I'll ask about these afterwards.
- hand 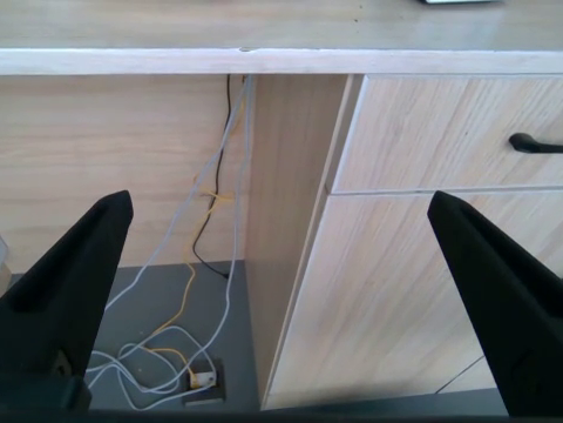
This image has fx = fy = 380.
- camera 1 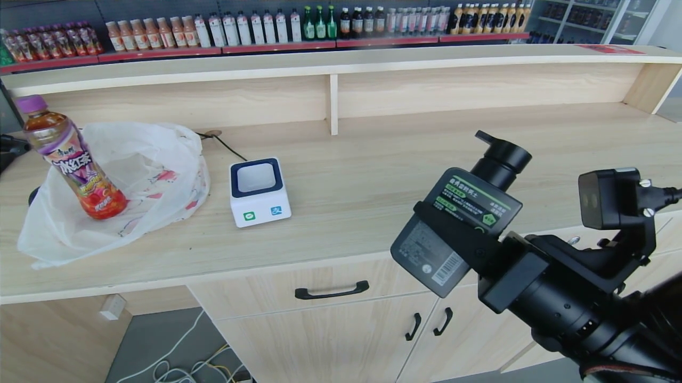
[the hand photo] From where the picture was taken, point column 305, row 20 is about 11 inches away.
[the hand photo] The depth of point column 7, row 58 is 9 inches.
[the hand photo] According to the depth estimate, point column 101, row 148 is 34 inches from the camera.
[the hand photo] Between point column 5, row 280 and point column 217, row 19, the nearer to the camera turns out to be point column 217, row 19.
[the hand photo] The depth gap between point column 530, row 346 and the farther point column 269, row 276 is 25 inches.
